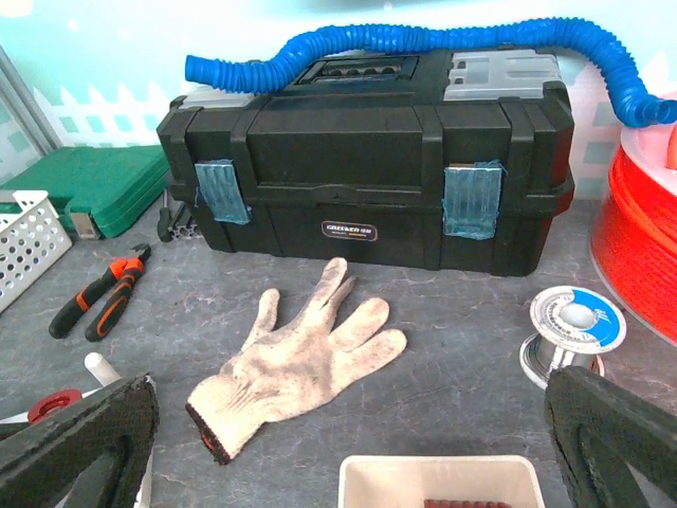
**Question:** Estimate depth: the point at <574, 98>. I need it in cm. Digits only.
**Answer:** 47.5

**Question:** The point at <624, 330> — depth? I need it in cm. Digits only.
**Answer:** 29.2

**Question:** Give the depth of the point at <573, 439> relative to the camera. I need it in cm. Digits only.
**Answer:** 8.6

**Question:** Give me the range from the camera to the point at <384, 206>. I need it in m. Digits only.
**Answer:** 0.385

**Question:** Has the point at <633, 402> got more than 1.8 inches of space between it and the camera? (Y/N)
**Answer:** Y.

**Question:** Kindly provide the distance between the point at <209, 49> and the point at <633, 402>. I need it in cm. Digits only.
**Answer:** 61.0

